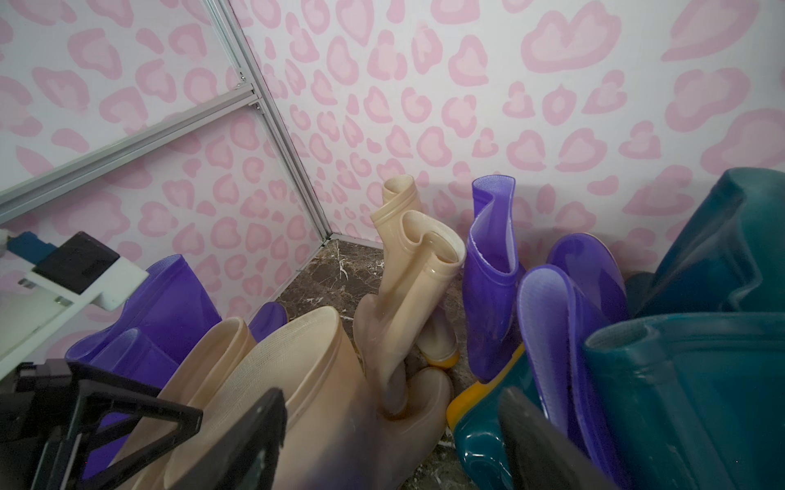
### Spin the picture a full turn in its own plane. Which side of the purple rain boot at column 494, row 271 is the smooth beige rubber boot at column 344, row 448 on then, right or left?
left

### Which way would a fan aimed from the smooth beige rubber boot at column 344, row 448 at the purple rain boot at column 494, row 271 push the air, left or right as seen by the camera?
right

